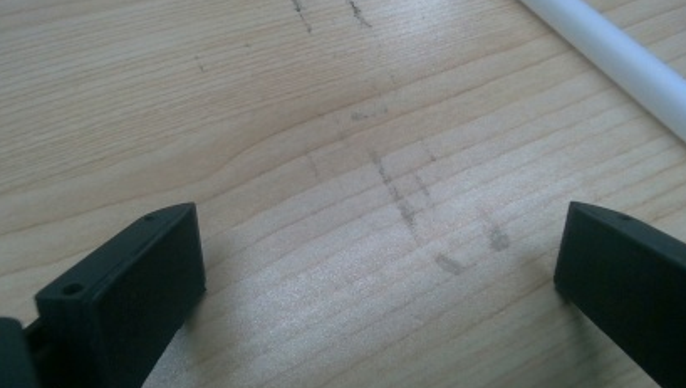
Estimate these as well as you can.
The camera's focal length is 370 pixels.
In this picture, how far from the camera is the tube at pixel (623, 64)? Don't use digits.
thirteen centimetres
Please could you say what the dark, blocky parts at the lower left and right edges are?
Gripper fingers
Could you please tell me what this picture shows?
It shows a close view of a light wood-grain surface between two dark gripper fingers, with part of a white rod-like object in an upper corner.
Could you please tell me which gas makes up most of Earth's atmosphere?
Nitrogen
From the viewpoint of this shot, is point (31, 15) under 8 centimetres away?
no
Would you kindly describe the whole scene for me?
The camera looks down at a pale surface with a wood-grain pattern and several dark smudges and scuff marks. Two dark gripper fingers reach in from the lower left and lower right. A smooth white rod or tube enters from the upper right, and nothing is held between the fingers.
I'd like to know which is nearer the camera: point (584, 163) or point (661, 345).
point (661, 345)
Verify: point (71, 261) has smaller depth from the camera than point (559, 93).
yes
